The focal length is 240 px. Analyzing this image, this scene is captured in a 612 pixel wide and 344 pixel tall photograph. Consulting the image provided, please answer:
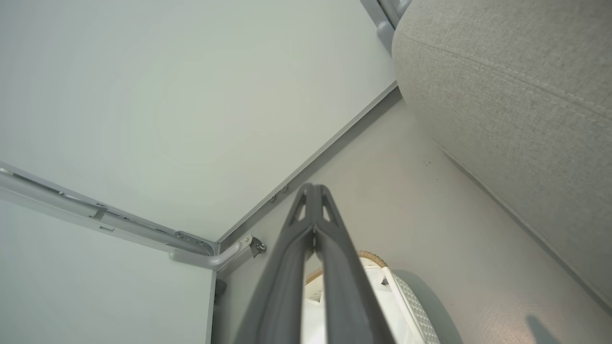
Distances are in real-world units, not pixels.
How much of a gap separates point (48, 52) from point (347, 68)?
0.705 meters

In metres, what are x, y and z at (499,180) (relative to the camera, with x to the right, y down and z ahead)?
(0.223, 0.011, 0.265)

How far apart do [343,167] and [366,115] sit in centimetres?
20.8

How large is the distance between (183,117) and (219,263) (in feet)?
1.721

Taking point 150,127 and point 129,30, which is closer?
point 129,30

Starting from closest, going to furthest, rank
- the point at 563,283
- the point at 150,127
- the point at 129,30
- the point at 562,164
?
the point at 562,164
the point at 563,283
the point at 129,30
the point at 150,127

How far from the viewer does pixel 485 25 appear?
8.54 inches

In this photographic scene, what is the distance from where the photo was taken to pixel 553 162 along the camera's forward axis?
173mm

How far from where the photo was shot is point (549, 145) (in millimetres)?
172

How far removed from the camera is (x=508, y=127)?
20.3 centimetres

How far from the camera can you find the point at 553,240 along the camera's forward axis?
24.9 cm

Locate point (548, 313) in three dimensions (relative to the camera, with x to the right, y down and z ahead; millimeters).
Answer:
(347, 204, 315)

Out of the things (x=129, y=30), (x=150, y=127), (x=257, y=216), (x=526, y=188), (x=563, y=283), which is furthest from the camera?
(x=257, y=216)

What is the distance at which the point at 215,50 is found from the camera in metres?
0.559

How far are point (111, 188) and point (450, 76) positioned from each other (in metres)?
0.921

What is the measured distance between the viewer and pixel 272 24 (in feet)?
1.800

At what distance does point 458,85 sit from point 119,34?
0.662 metres

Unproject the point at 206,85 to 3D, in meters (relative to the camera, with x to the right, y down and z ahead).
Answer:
(-0.253, -0.221, 0.602)

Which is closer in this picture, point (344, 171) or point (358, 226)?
point (358, 226)

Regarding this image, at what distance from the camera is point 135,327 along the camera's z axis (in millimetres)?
586

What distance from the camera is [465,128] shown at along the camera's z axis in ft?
0.869

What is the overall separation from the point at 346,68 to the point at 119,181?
2.502 feet
